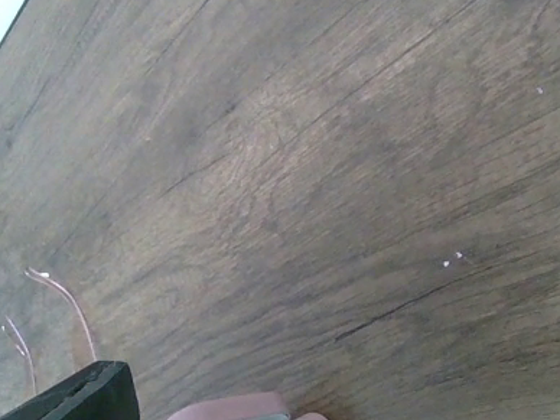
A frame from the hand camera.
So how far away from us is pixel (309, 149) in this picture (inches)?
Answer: 12.5 inches.
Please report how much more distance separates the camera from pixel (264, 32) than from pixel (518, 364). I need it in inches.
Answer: Pixel (264, 32) is 3.9 inches farther back.
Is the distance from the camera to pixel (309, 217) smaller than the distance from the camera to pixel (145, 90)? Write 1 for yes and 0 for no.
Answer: 1
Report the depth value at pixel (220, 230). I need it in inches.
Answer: Maybe 14.7 inches.
